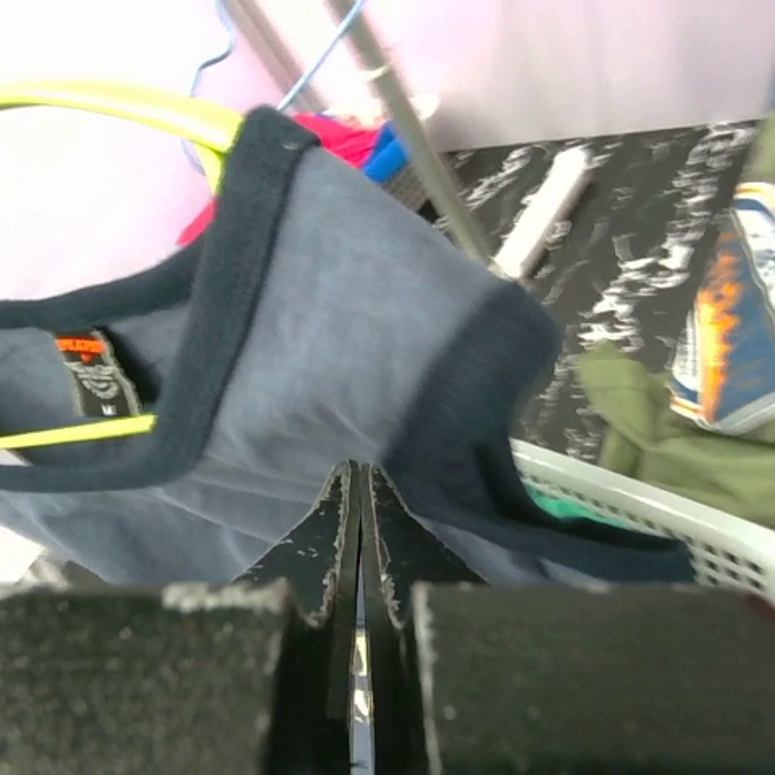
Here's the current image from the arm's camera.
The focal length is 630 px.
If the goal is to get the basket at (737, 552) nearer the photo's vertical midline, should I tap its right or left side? right
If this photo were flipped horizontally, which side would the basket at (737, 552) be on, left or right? left
